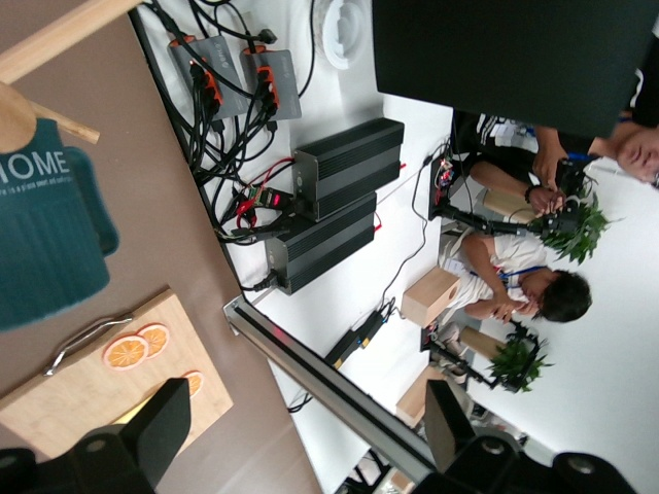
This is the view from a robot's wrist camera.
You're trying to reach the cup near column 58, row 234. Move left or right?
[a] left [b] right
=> a
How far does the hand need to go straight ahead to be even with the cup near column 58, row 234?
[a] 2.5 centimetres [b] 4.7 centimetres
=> b
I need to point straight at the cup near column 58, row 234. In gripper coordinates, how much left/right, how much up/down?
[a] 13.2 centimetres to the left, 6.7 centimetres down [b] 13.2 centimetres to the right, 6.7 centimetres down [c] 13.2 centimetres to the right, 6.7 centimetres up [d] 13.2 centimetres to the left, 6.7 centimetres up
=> d
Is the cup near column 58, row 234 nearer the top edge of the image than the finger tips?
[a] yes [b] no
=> a
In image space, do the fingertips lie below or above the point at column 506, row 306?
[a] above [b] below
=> b
